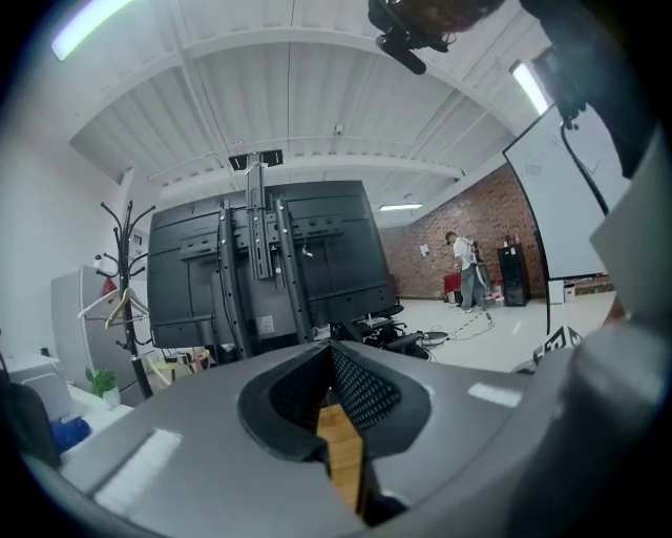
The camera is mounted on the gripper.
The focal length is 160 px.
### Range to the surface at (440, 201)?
2949 millimetres

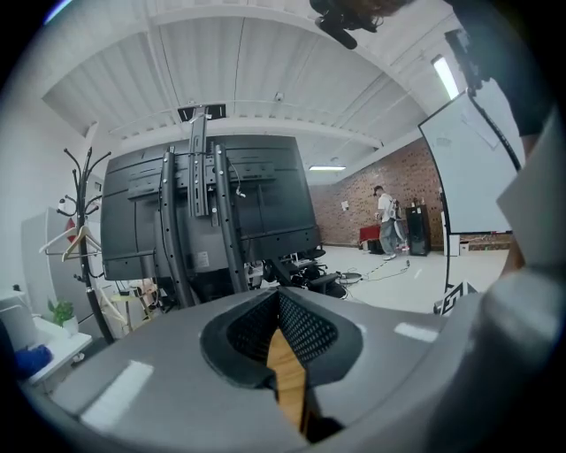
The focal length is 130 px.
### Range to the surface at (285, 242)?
577 millimetres

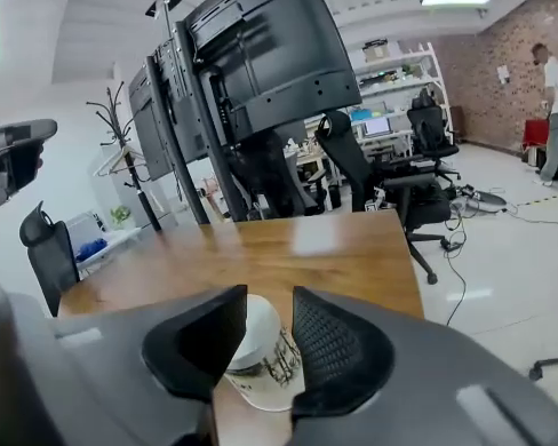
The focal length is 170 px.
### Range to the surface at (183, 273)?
329 millimetres

